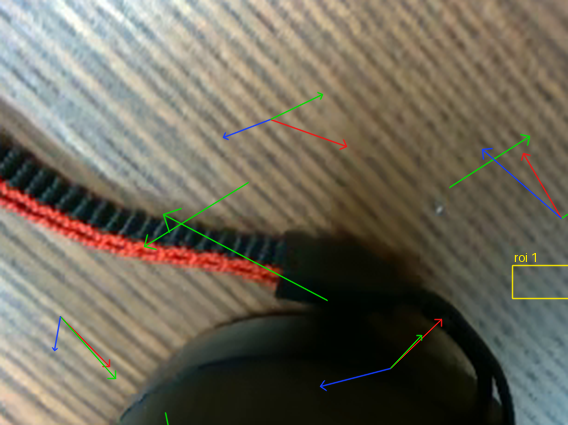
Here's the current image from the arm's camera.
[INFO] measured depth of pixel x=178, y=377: 0.08 m.
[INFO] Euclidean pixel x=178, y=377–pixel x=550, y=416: 0.06 m.
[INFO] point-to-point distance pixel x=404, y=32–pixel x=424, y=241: 0.03 m.
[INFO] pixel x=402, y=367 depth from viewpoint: 0.08 m.
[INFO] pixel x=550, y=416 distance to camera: 0.09 m.
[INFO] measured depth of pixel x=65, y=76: 0.08 m.
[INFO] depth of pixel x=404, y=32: 0.08 m.
